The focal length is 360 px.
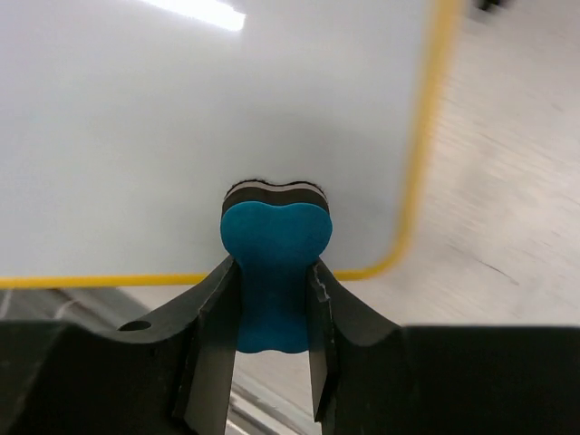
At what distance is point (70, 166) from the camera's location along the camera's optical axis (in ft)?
0.897

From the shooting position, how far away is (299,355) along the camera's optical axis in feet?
0.815

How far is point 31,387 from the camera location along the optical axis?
0.102 feet

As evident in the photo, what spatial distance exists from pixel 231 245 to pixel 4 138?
0.278 metres

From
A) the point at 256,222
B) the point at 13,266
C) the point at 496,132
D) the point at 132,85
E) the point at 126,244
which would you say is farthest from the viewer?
the point at 13,266

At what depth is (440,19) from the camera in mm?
194

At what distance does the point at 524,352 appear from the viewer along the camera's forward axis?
0.109ft

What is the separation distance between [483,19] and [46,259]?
355 millimetres

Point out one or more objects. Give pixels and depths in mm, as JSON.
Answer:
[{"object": "glossy whiteboard", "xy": [181, 118], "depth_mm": 243}, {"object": "blurred pale table", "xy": [507, 208], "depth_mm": 201}, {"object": "small blue bone-shaped eraser", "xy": [275, 272], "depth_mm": 126}]

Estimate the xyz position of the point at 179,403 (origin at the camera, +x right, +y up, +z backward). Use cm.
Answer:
(-2.0, -3.3, -6.5)

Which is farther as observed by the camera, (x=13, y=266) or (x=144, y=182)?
(x=13, y=266)

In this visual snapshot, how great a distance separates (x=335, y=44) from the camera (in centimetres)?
21.0

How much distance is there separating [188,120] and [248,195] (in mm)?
146

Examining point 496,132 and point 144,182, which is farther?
point 144,182

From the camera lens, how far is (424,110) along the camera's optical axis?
0.204 m

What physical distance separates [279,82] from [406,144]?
8.7 centimetres

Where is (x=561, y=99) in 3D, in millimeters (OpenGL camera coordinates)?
(144, 65, -186)

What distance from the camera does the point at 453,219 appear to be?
20.9 centimetres
